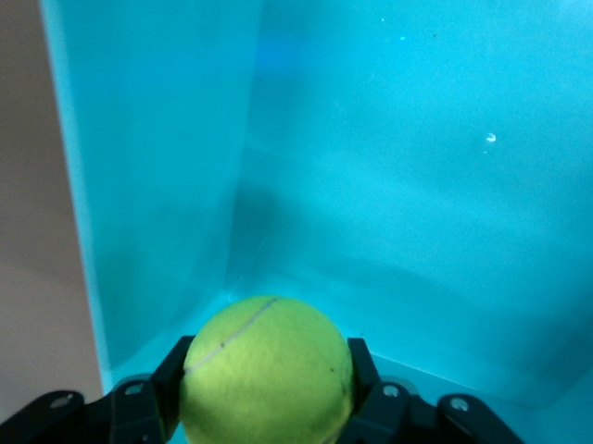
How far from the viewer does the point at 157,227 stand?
0.137 m

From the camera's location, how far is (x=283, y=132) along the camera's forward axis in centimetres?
17.7

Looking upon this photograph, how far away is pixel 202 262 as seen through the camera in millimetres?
190

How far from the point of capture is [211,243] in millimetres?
193

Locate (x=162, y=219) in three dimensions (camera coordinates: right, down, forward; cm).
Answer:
(-5.3, -0.1, 13.9)

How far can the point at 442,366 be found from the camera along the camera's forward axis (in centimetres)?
22.5

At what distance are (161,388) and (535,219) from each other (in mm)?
173

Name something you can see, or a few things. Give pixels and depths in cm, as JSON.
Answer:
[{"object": "yellow-green ball", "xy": [267, 371], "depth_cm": 11.8}]

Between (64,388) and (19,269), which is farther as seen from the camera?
(64,388)

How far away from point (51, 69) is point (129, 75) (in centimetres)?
13.6

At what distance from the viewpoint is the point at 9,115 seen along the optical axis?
8.39 inches

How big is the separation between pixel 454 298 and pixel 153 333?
0.158 m

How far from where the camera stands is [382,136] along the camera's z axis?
16.6cm

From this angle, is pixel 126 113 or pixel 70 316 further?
pixel 70 316

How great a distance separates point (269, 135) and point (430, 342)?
156 millimetres

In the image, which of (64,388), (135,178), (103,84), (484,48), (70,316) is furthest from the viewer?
(64,388)

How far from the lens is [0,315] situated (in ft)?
1.072

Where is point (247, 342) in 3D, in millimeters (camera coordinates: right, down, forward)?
(-18, 41, 124)
